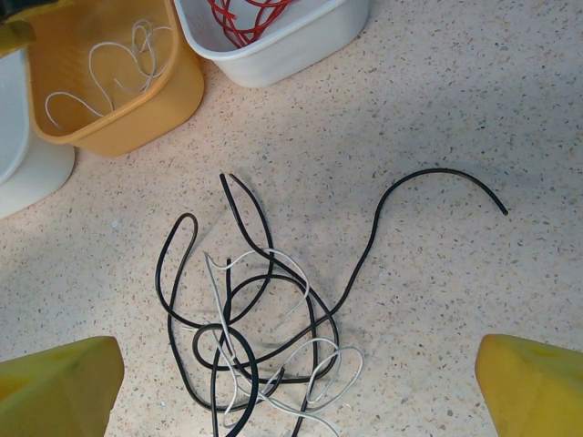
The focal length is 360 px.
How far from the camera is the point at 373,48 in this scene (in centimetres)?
31.2

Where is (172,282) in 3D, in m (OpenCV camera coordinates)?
(-0.107, 0.054, 0.317)

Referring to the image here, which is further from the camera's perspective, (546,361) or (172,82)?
(172,82)

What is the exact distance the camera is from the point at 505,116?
10.42 inches

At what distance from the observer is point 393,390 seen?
0.244 m

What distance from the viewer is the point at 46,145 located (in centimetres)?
34.4

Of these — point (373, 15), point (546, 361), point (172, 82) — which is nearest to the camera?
point (546, 361)

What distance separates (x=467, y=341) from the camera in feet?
0.778

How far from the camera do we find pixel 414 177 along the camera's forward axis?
0.274m

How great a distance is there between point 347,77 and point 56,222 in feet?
1.089

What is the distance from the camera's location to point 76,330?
0.335m

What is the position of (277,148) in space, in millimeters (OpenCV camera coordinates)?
(-14, -65, 317)

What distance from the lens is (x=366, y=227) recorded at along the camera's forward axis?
0.276 metres

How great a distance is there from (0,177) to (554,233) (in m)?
0.452

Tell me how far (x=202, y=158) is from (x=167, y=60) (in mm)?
128

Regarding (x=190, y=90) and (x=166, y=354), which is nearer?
(x=166, y=354)

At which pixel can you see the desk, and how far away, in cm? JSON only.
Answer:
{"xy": [437, 109], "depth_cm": 28.2}

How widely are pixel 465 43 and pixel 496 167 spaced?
11.0cm
